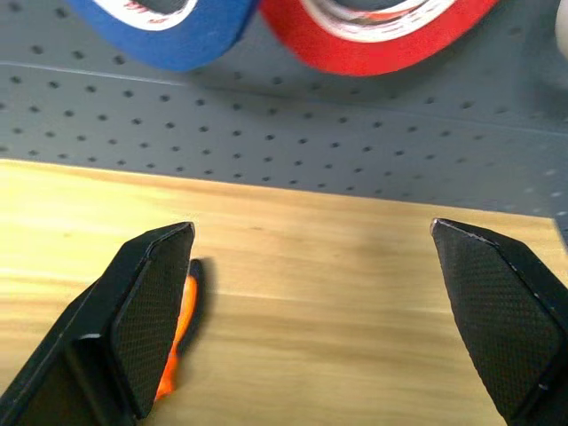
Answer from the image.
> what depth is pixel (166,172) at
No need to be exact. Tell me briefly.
12 inches, roughly.
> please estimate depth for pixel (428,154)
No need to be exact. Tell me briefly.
11 inches or so.
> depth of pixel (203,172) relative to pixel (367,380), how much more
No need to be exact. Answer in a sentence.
Pixel (203,172) sits 3 inches further back.
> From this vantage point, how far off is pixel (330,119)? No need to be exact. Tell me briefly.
Around 10 inches.
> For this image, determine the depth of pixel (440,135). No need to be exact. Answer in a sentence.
That's 10 inches.
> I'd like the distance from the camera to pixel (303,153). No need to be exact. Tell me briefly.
Close to 11 inches.
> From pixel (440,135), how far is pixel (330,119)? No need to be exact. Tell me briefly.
Close to 3 inches.
